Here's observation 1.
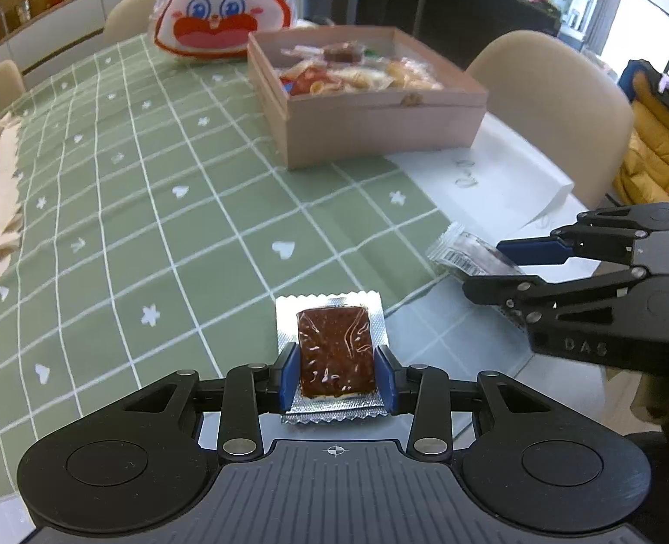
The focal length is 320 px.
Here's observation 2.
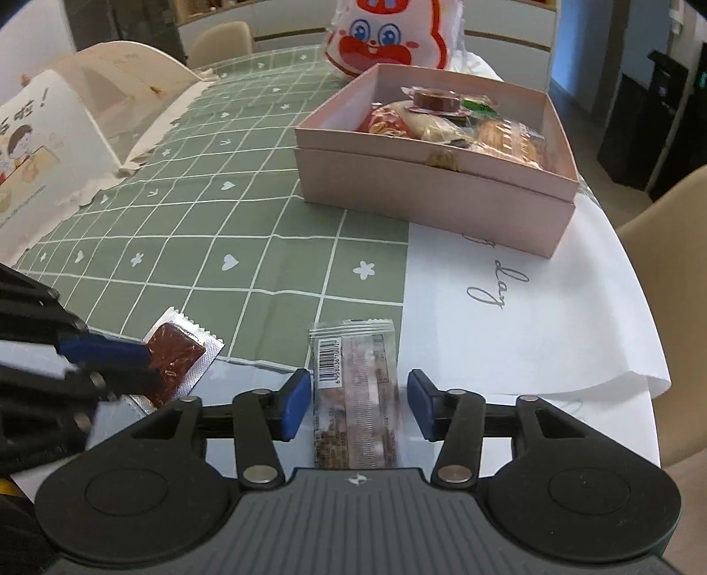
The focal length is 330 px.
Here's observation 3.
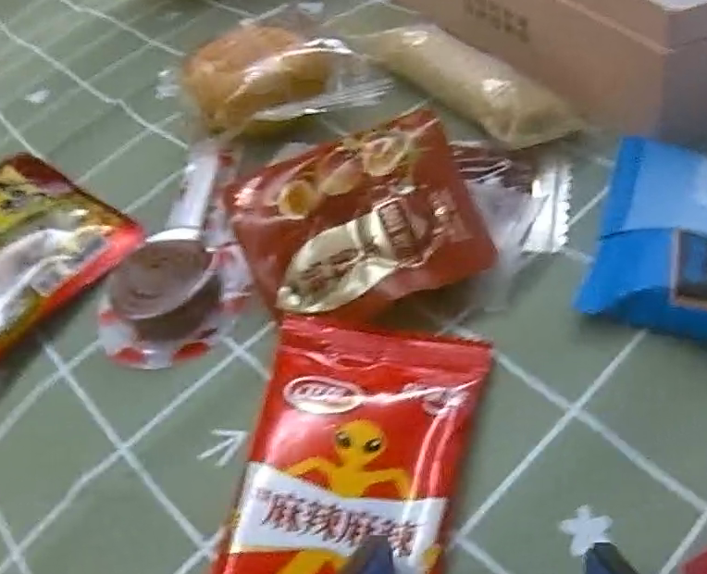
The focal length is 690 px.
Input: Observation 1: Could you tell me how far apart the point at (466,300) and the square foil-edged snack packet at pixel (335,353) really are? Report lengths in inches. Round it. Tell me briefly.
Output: About 4 inches.
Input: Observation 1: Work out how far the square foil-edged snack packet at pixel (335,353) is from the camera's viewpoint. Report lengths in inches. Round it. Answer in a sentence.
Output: It's roughly 6 inches from the lens.
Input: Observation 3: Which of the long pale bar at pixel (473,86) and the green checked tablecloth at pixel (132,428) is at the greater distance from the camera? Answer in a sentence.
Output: That would be the long pale bar.
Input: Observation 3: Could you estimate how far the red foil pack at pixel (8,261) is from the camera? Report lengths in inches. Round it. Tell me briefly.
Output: Roughly 11 inches.
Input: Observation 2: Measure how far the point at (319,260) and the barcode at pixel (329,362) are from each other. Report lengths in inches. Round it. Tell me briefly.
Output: About 3 inches apart.
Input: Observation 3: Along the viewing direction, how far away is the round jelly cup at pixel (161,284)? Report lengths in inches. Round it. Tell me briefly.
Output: About 9 inches from the camera.
